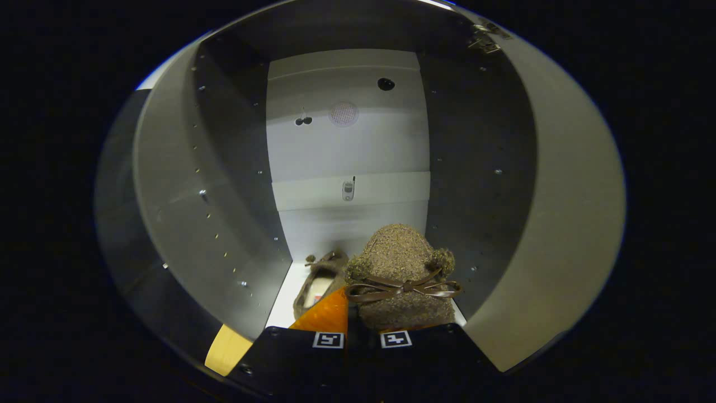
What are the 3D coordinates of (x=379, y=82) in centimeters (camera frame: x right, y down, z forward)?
(3.3, -30.1, 29.3)

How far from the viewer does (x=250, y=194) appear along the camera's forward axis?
285 millimetres

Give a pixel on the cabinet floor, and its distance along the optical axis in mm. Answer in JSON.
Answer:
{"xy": [279, 313], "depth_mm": 260}

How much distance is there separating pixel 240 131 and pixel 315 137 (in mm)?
152

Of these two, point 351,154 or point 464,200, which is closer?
point 464,200

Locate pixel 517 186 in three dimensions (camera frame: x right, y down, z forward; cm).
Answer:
(15.4, -2.6, 13.5)

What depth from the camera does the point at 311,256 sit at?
1.473ft

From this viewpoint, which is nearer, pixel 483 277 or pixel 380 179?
pixel 483 277

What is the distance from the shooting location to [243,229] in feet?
0.832

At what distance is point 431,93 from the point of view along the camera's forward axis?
0.883ft

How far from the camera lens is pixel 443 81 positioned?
210mm

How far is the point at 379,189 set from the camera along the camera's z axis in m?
0.385

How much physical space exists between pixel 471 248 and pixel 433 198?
0.163m

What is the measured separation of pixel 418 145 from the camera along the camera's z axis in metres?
0.346

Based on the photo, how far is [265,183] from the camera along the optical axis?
0.343m

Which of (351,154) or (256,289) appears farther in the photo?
(351,154)

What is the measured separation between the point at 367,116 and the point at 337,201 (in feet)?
0.701

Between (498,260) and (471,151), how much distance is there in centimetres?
16.4

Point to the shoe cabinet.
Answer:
[184,184]
